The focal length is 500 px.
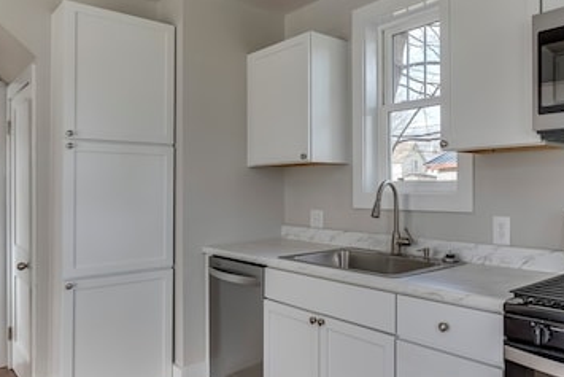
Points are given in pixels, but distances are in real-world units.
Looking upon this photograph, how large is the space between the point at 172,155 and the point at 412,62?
4.94ft

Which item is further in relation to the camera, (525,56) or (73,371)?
(73,371)

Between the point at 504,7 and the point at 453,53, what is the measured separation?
263 millimetres

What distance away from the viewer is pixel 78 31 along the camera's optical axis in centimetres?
285

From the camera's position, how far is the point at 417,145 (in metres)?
2.66

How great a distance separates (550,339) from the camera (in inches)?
51.5

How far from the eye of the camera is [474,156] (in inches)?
88.5

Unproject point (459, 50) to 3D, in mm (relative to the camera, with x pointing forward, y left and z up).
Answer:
(1964, -724, 560)

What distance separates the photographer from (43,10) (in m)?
3.05

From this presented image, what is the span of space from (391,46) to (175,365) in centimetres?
226

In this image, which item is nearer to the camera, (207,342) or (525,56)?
(525,56)

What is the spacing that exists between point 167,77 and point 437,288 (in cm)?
212

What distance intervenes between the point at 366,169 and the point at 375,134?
210mm

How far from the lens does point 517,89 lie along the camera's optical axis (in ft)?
5.79

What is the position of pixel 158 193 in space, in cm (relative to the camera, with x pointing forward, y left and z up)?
(309, 70, -3)

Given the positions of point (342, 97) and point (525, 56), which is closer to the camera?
point (525, 56)

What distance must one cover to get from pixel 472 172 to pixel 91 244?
80.2 inches

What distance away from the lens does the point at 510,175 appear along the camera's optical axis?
2107mm

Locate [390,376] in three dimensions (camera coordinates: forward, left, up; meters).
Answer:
(1.87, -0.42, -0.72)

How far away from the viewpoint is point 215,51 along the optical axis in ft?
10.6

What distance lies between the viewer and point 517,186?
208 centimetres
